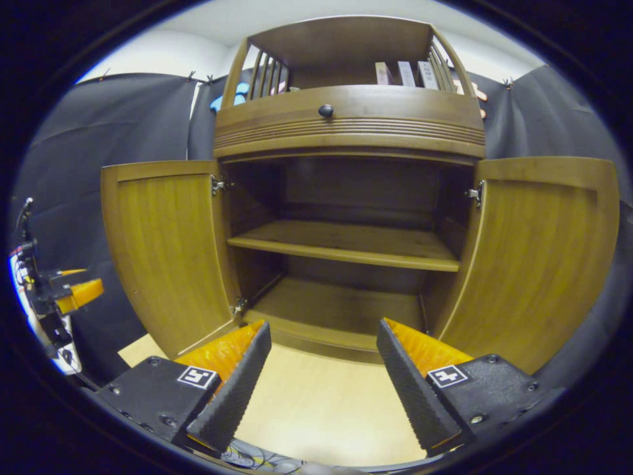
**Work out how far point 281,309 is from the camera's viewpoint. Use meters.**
0.640 meters.

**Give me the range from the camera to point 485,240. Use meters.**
0.247 meters.

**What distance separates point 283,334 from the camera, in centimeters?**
59.2 centimeters.

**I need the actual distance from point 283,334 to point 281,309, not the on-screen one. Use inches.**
3.7 inches.

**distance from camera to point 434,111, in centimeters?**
25.6 centimeters.

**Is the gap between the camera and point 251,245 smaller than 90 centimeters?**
Yep.

